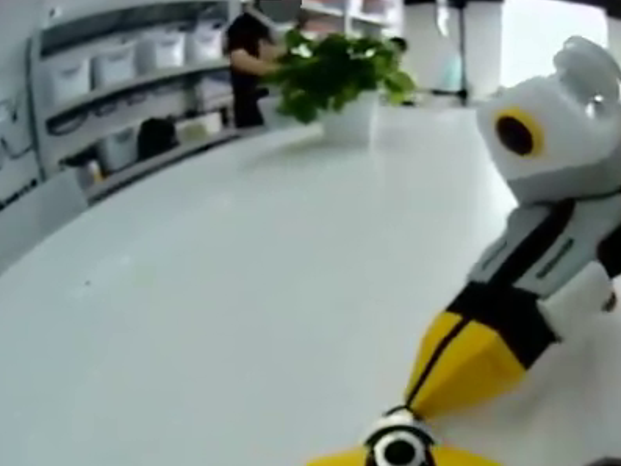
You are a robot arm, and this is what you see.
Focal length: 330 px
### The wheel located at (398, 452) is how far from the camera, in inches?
4.1 inches

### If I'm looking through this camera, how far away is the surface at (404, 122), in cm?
109.2 centimetres

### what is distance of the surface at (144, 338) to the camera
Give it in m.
0.237 metres

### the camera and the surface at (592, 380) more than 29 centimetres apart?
nope

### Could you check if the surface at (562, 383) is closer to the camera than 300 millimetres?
yep

